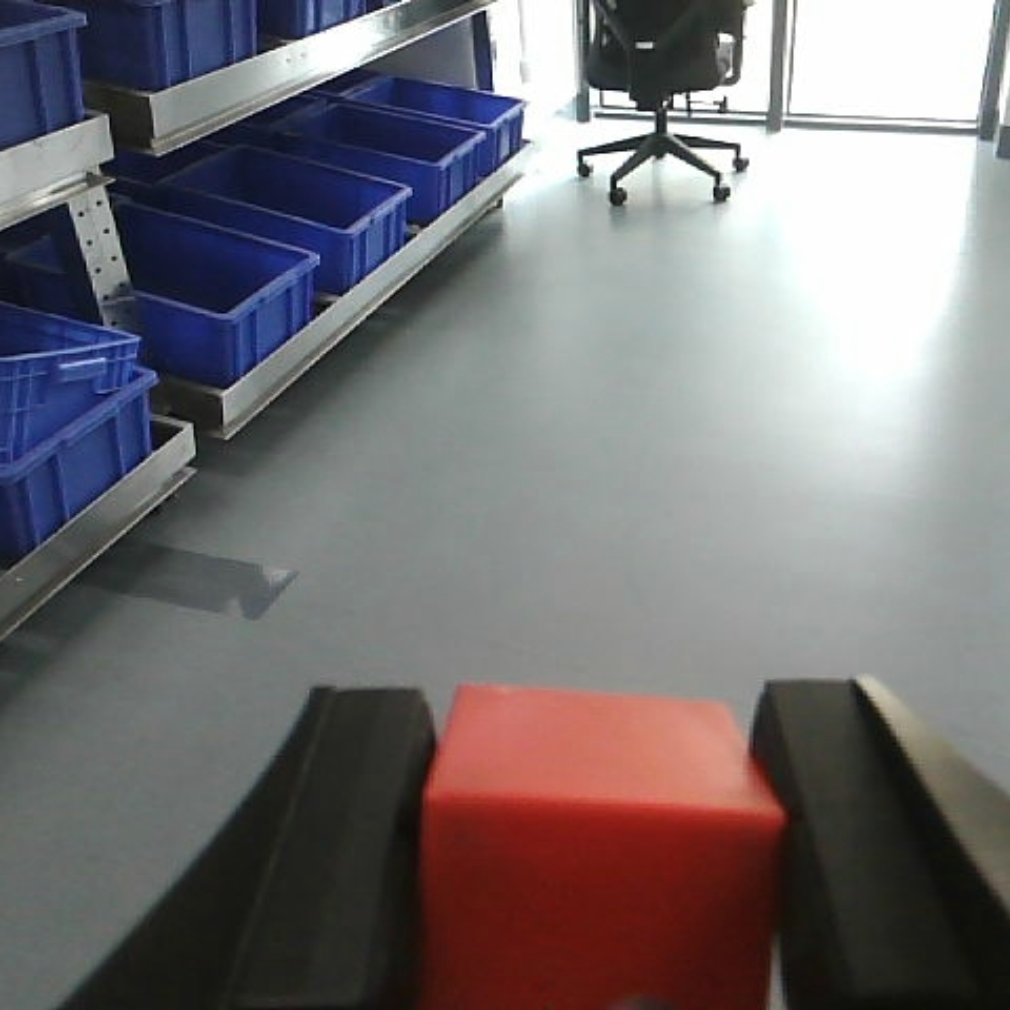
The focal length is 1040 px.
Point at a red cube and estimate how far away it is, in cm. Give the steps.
Pixel: (600, 830)
Opposite edges: (421, 847), (779, 847)
Apparent size = 779 - 421 = 358 px
Actual size ~ 3.2 cm
Depth = focal length * actual size / apparent size = 1040 * 3.2 / 358 = 9.3 cm
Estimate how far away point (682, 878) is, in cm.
9.4
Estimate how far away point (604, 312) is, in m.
2.777
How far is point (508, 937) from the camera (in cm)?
9.5
